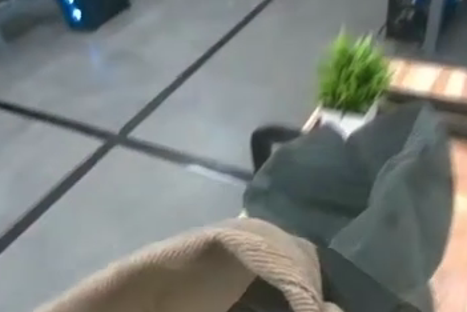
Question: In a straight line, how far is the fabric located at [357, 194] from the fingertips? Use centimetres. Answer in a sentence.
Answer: The fingertips are 31.0 cm from the fabric located at [357, 194].

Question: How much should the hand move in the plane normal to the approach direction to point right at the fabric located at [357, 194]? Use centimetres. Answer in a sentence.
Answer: To line the gripper up with the fabric located at [357, 194] in its own frame, it should move 7.1 cm right and 8.5 cm down.

